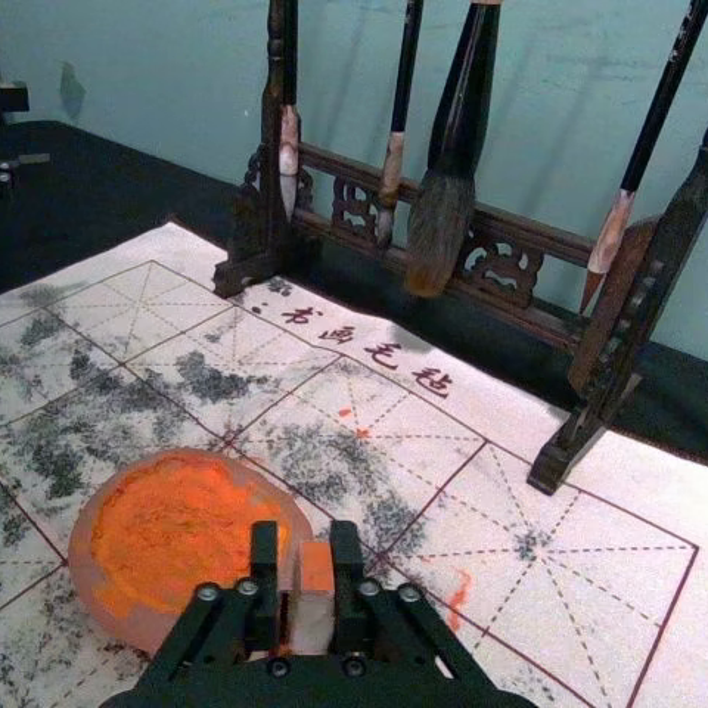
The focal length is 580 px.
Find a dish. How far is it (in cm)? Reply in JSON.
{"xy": [179, 540], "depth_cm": 22.8}
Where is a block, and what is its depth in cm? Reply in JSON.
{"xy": [313, 617], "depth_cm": 14.9}
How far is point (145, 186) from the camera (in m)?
0.601
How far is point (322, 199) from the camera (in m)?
0.483
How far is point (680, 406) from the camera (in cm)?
32.6
